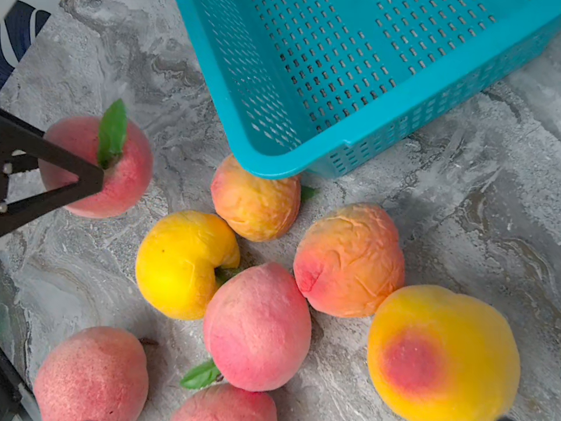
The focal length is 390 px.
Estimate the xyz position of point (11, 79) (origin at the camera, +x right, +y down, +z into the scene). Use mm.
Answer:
(-378, -172, 579)

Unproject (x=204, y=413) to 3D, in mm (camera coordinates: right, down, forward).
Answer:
(-47, 119, 245)

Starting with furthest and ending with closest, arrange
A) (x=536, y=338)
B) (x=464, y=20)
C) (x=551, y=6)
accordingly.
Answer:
(x=464, y=20) > (x=536, y=338) > (x=551, y=6)

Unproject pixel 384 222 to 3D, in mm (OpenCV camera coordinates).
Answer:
(66, 7, 245)

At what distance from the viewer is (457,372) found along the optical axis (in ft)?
0.607

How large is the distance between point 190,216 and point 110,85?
0.272m

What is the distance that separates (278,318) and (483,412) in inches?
4.71

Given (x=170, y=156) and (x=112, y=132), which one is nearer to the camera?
(x=112, y=132)

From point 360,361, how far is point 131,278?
0.754 ft

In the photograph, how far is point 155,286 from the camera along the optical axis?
0.285m

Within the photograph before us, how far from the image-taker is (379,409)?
0.260 meters

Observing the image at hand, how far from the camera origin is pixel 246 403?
24.9 cm

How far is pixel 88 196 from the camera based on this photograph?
24.9 centimetres

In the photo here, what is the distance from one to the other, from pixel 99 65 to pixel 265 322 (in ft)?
1.363

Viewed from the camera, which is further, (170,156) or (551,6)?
(170,156)

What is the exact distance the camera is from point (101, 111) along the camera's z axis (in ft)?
1.570

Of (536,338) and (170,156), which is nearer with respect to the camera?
(536,338)

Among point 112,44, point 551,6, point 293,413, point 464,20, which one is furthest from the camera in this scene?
point 112,44

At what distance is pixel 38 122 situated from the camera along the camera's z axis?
1.704ft

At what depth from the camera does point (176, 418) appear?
0.826 ft

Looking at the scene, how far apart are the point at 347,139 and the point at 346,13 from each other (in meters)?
0.209

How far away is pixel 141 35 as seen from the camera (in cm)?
49.0

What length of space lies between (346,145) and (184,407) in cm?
18.8
